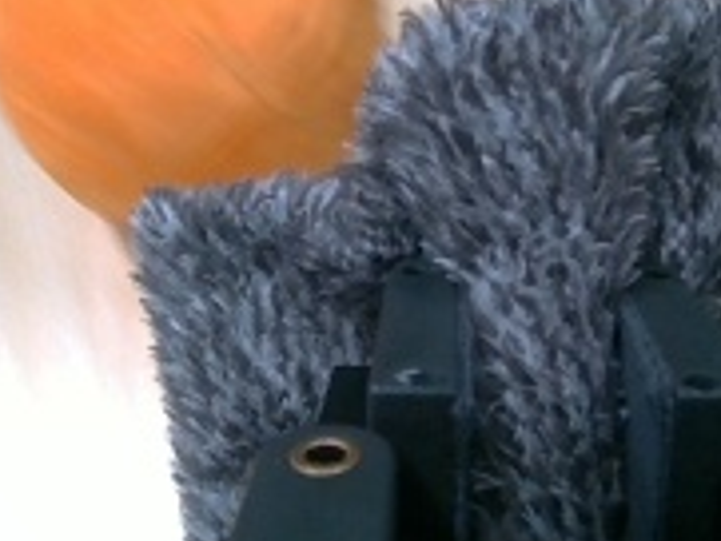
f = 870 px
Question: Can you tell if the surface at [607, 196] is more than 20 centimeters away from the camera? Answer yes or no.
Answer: no

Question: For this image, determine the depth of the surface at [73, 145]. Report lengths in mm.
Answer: 207 millimeters

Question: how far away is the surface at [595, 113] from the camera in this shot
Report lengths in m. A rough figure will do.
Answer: 0.09 meters

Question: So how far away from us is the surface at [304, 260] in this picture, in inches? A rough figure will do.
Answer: 4 inches

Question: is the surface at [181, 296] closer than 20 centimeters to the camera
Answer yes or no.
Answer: yes

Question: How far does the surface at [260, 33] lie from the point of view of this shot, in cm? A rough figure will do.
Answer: 20 centimeters

